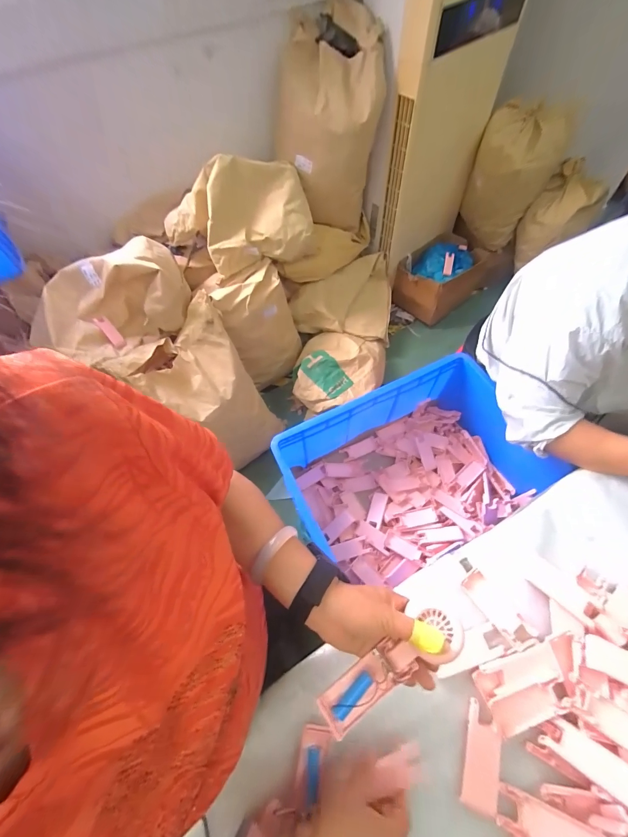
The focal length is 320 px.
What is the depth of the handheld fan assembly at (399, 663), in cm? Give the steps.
Opposite edges: (320, 713), (455, 615)
Physical span ≈ 17.2 cm
Span in the image = √((455 - 320)² + (713 - 615)²) = 167 px
Depth = focal length · physical span / span in the image = 320 · 17.2 / 167 = 33.0 cm
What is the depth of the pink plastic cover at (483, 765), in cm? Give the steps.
Opposite edges: (477, 700), (468, 808)
Physical span ≈ 13.4 cm
Span in the image = √((477 - 468)² + (808 - 700)²) = 108 px
Depth = focal length · physical span / span in the image = 320 · 13.4 / 108 = 39.7 cm
